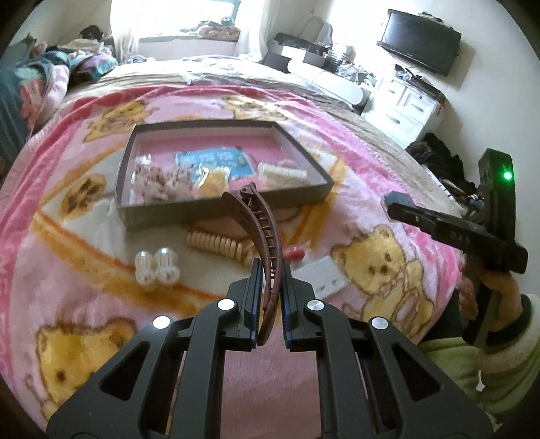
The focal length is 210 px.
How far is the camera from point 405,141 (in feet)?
4.040

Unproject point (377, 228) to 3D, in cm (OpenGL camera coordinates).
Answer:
(18.2, -2.2, -31.6)

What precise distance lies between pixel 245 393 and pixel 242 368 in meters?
0.025

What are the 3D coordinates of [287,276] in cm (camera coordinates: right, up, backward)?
(0.9, -3.0, -9.9)

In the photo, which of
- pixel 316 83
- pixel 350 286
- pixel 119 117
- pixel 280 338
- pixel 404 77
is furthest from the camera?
pixel 316 83

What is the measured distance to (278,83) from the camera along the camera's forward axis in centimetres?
80.9

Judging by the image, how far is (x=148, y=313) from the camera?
150mm

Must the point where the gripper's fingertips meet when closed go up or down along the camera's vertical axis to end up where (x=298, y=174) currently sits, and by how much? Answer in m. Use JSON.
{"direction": "up", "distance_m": 0.093}

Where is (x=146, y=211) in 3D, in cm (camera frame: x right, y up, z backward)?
(-13.4, 0.4, -19.9)

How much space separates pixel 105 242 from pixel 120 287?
0.216 ft

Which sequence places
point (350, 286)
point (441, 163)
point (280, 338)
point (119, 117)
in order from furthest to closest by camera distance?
point (441, 163) → point (119, 117) → point (350, 286) → point (280, 338)

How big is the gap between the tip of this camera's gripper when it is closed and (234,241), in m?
0.097

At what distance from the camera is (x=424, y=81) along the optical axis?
3.237ft

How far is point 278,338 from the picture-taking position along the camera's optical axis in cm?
16.5

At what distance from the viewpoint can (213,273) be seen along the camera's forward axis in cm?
20.1

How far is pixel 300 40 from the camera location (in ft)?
7.041

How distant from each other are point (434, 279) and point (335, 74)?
228.6cm

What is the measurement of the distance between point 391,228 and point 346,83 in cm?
173.2

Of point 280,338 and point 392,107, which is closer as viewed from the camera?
point 280,338

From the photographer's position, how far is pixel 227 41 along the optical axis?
6.548 feet

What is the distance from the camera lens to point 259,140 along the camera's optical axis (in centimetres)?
42.3

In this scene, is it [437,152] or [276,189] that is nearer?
[276,189]

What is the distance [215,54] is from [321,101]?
7.284ft

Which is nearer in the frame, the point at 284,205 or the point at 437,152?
the point at 284,205

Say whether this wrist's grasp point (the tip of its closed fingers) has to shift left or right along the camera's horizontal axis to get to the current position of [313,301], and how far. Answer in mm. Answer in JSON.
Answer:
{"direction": "right", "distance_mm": 19}

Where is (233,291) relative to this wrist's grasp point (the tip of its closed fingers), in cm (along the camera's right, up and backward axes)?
(-1.7, 0.0, 4.0)

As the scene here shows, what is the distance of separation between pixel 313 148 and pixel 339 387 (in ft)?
1.557
